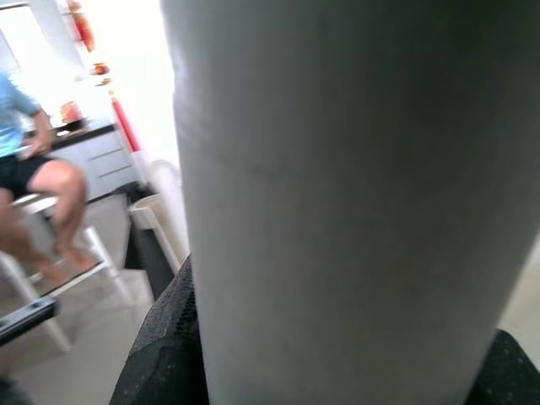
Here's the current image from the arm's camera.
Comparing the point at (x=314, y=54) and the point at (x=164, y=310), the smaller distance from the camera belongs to the point at (x=314, y=54).
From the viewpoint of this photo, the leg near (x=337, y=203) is 4.4 centimetres away.
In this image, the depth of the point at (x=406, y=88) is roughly 3.8 centimetres.
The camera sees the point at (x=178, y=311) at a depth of 6.3 centimetres.
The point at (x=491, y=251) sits 4.8 centimetres from the camera.
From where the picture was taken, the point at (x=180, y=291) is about 6.6 centimetres away.
